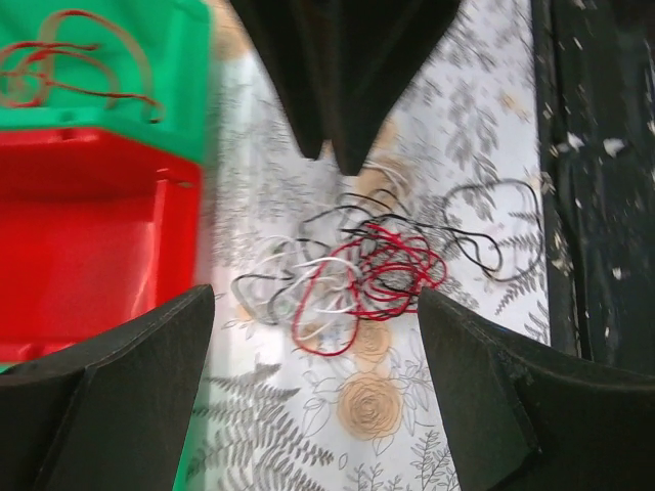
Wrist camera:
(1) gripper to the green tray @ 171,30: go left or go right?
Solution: Left.
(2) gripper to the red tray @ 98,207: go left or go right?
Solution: Left.
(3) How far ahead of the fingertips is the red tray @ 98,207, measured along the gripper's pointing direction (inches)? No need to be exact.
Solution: 5 inches.
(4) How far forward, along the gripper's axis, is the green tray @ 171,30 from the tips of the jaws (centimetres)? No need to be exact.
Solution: 20 centimetres.
